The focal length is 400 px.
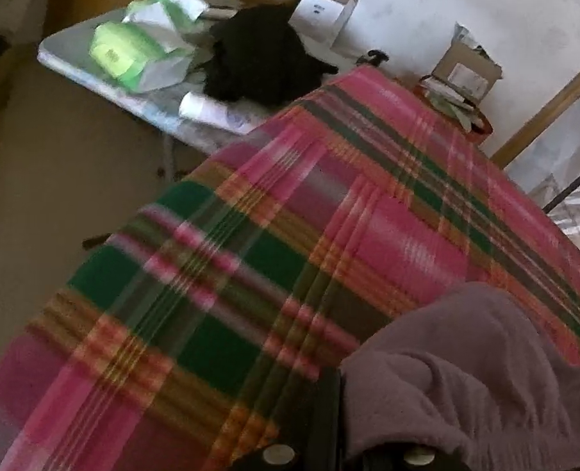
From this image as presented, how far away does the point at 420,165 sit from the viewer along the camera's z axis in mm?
435

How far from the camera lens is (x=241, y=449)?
0.544ft

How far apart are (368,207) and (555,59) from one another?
50.54 inches

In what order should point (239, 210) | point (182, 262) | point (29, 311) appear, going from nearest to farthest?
point (182, 262) < point (239, 210) < point (29, 311)

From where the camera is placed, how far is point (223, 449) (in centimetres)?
16.2

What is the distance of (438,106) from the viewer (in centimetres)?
111.8

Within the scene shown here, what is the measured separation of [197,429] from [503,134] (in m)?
1.499

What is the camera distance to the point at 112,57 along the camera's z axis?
1.536ft

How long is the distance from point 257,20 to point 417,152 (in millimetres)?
371

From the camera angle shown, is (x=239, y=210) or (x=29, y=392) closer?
(x=29, y=392)

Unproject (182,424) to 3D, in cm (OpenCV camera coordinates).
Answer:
(-5.2, 8.5, 16.2)

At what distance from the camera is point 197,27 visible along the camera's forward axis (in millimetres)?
590

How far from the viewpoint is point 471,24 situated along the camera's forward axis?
1.148 meters

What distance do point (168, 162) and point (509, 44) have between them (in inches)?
47.03

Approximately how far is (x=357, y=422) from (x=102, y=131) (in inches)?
53.47

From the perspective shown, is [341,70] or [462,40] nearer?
[341,70]

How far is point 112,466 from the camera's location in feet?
0.445

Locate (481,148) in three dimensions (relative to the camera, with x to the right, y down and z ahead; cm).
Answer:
(72.8, -35.4, 137.6)

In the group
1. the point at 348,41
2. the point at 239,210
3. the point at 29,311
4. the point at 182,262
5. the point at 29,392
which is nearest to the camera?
the point at 29,392

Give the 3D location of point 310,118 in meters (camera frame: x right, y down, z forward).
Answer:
(0.018, -0.115, 0.377)

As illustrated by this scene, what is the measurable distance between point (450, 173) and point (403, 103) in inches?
5.58

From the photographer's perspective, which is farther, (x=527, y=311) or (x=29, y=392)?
(x=527, y=311)

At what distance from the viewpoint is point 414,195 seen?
1.248 feet
